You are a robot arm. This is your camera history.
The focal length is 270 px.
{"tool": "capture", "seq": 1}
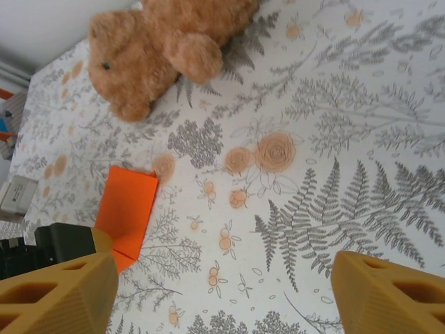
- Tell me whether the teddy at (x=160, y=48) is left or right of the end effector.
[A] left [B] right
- A
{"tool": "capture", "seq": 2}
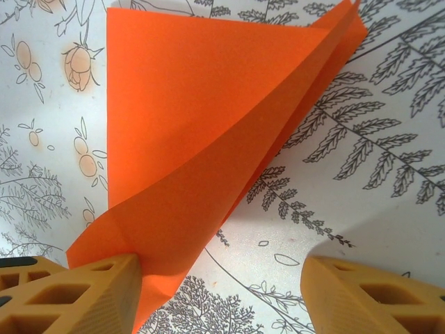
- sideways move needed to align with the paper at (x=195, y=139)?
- Left by 0.4 in
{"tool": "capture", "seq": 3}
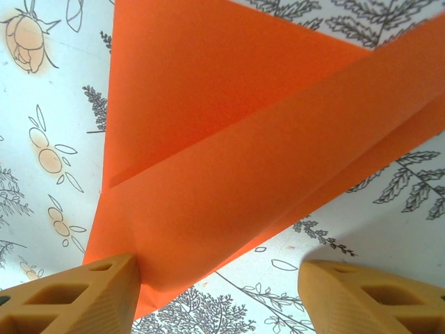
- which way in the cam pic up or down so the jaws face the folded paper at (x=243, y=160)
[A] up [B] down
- A
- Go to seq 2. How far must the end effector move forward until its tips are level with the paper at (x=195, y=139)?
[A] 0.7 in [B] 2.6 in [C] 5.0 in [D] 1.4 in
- A
